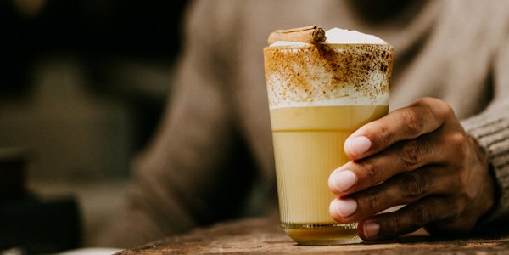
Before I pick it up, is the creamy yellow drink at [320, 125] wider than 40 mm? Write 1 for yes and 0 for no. 1
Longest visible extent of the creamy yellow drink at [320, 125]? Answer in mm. 146 mm
